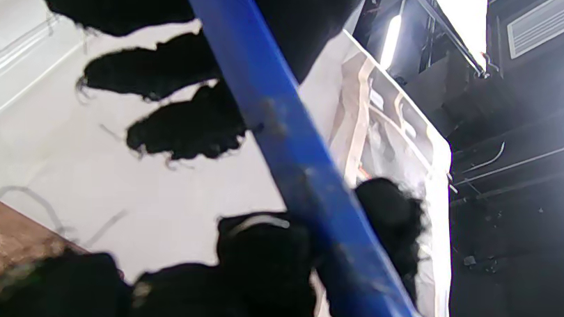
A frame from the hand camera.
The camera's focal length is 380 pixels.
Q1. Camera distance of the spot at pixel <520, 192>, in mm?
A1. About 3061 millimeters.

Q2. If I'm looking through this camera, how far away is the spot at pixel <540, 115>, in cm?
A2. About 315.0 centimeters.

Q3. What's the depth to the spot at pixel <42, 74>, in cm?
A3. About 53.8 centimeters.

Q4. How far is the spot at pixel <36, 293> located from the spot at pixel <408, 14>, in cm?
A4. About 522.6 centimeters.

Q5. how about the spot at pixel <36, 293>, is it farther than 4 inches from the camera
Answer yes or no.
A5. No.

